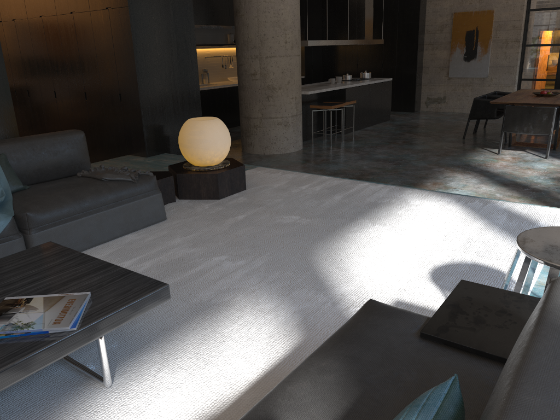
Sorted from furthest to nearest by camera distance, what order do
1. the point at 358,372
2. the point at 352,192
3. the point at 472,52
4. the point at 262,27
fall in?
the point at 472,52 → the point at 262,27 → the point at 352,192 → the point at 358,372

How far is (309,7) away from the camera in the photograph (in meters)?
12.7

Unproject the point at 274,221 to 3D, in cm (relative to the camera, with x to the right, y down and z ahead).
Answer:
(-4, 8, 358)

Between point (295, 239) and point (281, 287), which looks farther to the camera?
point (295, 239)

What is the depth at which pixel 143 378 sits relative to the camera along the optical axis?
6.22 ft

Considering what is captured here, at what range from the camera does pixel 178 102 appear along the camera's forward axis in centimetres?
623

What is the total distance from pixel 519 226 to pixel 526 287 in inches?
52.0

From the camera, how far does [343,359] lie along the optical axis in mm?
1357

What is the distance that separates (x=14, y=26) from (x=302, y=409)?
7.57m

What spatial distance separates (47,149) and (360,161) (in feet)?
16.2

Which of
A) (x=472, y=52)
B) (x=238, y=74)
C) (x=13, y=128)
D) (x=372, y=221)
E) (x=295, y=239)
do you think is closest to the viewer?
(x=295, y=239)

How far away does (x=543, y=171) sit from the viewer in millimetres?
6445

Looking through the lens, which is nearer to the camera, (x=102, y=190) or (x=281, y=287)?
(x=281, y=287)

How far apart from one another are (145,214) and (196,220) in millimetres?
378

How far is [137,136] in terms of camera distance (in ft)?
19.5

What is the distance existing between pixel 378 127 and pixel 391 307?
360 inches

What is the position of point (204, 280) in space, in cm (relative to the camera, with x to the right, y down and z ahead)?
(-42, 39, 270)

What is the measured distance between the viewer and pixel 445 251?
297 cm

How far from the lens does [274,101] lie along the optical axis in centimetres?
783

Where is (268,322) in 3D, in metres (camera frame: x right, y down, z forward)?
(-0.05, 0.53, 2.26)

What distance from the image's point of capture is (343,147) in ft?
27.6

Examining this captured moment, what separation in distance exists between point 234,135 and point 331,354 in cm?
886

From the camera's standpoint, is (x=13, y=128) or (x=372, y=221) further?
(x=13, y=128)
